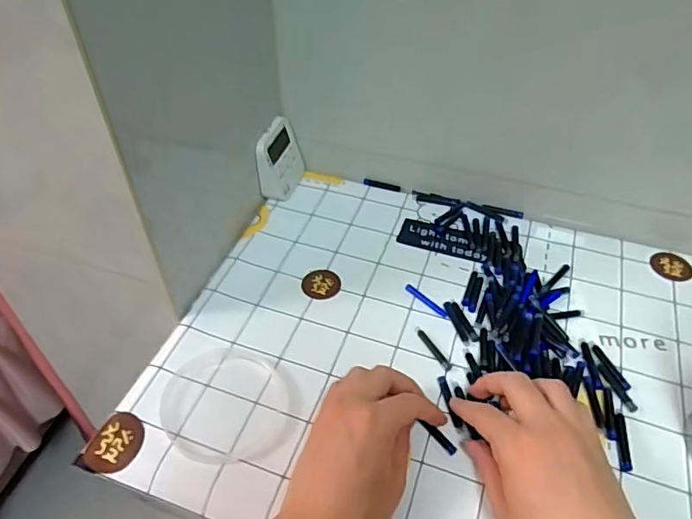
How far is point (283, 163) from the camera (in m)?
0.614
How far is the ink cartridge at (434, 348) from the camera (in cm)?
48.3
